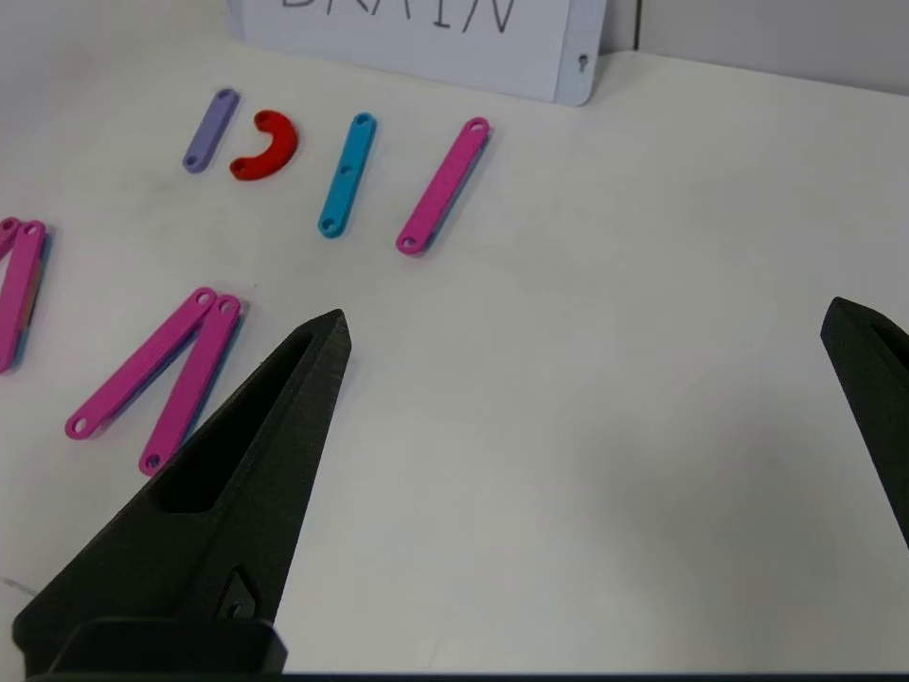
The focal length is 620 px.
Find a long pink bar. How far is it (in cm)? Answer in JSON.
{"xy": [170, 334], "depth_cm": 42.0}
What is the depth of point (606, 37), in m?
0.503
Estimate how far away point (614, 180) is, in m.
0.456
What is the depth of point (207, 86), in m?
0.534
